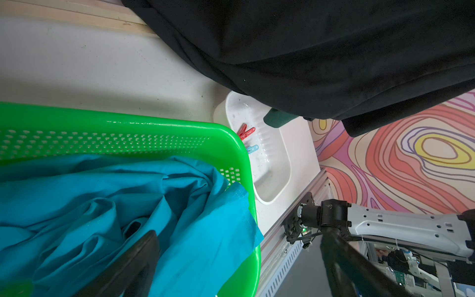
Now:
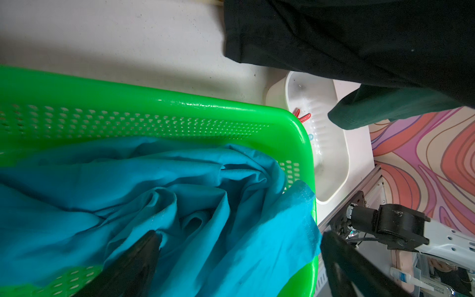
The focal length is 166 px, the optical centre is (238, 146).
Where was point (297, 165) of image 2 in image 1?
[238, 171]
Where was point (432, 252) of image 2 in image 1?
[358, 233]
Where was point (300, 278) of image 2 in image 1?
[246, 270]
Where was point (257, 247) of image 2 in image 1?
[194, 242]
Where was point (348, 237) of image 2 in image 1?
[302, 234]
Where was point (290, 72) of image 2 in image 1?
[229, 94]
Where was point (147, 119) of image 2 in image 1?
[87, 137]
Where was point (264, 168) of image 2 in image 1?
[206, 175]
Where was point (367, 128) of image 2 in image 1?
[310, 137]
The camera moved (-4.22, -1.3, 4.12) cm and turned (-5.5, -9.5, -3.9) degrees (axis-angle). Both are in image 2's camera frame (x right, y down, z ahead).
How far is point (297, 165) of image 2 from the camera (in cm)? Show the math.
In image 1: (238, 171)
Lens distortion: small
Corrected for the turn = (238, 171) rotated by (5.5, 9.5, 3.9) degrees = (264, 156)
Shift in x = 264 - 297 = -33 px
Pixels from centre = 264 - 238 = 26 px
Depth = (focal length * move right - pixels from centre * move ahead) / shift = (166 * (-4.22) - 26 * 4.12) / (-33) = (-700.52 - 107.12) / (-33) = -807.64 / (-33) = 24.5 cm
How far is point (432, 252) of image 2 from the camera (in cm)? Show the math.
In image 1: (358, 233)
Lens distortion: small, but non-square pixels can throw off triangulation
Depth ~ 33.9 cm
